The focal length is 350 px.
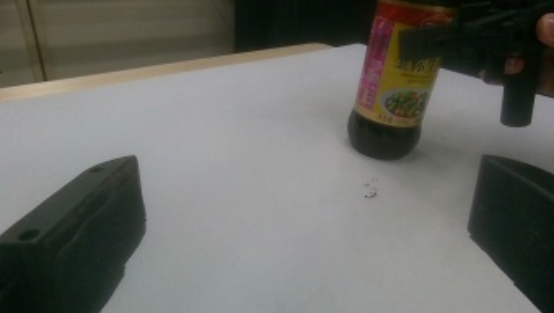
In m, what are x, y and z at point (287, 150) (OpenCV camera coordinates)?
(0.009, -0.005, 0.315)

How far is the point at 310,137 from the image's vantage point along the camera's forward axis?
342mm

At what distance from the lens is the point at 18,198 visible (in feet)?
0.75

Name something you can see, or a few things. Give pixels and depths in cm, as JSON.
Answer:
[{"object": "bottle", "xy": [398, 66], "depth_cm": 27.2}]

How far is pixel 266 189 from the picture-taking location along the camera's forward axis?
0.864 feet

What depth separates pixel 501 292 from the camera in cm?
20.3

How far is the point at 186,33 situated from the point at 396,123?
1.64 metres

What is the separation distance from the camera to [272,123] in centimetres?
36.2

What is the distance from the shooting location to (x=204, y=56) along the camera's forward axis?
1.87 m

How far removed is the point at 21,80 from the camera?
4.144 feet

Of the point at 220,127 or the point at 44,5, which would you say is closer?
the point at 220,127

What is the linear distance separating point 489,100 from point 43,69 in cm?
146.2

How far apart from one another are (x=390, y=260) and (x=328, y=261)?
39mm

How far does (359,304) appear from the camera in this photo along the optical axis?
186 mm

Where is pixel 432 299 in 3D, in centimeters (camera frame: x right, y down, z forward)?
(8.4, 7.7, 19.4)

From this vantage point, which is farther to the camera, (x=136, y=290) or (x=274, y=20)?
(x=274, y=20)

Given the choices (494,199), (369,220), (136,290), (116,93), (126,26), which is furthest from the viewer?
(126,26)

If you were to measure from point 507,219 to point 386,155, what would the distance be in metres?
0.24
